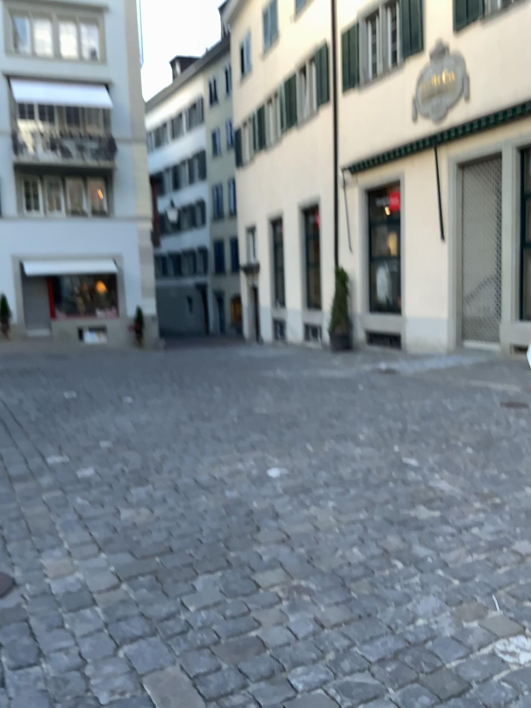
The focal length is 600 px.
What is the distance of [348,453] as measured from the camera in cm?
445

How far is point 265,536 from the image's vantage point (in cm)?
302

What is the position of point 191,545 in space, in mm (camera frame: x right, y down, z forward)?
(-361, 976, 2928)

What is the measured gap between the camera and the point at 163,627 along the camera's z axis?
2230 mm

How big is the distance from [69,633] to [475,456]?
3092 mm

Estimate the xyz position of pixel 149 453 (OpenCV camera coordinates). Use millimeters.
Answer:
(-862, 805, 4469)

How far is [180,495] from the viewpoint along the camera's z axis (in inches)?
143

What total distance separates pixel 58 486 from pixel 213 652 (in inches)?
81.9

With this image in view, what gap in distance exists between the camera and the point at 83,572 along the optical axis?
267 centimetres

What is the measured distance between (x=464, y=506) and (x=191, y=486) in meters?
1.65

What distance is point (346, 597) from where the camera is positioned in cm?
243

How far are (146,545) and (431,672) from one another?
1497 millimetres

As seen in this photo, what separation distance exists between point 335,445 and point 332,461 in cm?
40

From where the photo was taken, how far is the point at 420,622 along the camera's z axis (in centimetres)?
224

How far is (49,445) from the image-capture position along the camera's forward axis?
472 cm

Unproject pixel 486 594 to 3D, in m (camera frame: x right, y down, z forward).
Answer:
(0.90, 1.01, 2.42)

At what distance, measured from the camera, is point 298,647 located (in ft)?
6.88
